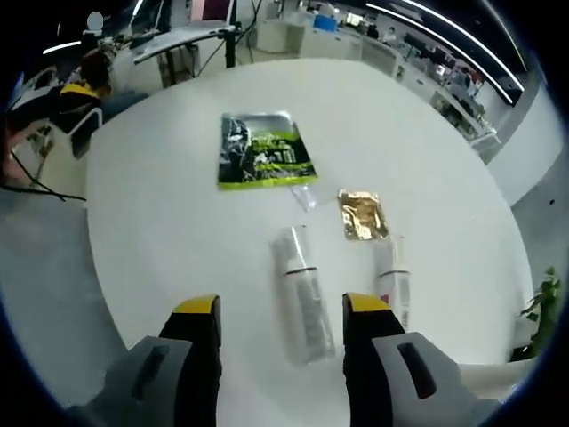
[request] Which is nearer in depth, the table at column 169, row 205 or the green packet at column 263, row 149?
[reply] table
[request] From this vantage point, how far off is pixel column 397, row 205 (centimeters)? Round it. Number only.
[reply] 23
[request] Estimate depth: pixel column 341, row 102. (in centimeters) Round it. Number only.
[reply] 35
